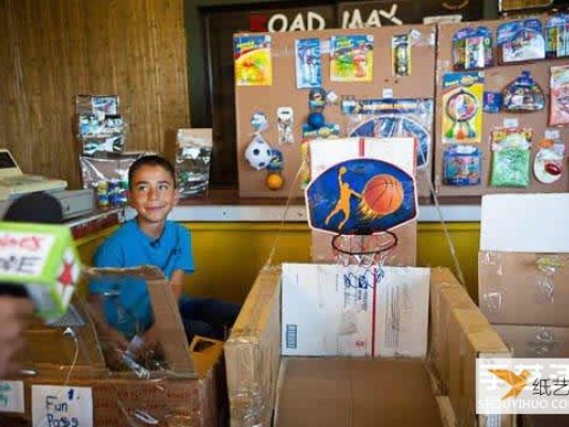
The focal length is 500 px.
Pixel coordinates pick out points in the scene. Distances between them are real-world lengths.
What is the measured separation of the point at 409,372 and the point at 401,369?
0.8 inches

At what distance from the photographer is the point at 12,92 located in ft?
10.9

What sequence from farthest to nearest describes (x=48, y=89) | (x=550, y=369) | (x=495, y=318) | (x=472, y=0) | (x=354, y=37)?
1. (x=48, y=89)
2. (x=472, y=0)
3. (x=354, y=37)
4. (x=495, y=318)
5. (x=550, y=369)

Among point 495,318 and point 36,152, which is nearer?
point 495,318

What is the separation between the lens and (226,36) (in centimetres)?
301

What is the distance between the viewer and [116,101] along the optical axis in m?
1.94

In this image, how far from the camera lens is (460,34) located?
1.67m

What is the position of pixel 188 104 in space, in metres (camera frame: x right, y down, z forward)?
(-0.58, -0.66, 3.07)

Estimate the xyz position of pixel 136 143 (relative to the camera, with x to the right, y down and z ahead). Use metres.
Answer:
(-0.94, -0.44, 3.20)

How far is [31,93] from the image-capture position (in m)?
3.29

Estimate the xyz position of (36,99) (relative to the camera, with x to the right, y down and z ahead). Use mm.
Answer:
(-1613, -740, 3292)

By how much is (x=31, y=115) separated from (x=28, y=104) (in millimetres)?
77

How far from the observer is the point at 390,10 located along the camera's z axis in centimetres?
283

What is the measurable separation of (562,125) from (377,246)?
842 mm

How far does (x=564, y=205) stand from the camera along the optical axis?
1.21 meters

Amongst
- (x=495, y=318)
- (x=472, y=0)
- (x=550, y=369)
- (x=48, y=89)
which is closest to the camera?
(x=550, y=369)

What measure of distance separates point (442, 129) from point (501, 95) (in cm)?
21

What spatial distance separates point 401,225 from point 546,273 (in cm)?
36

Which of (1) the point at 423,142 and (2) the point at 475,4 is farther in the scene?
(2) the point at 475,4

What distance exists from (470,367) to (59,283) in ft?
2.27

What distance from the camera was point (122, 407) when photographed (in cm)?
94

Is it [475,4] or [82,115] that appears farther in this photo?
[475,4]

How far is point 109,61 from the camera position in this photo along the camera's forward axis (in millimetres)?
3097
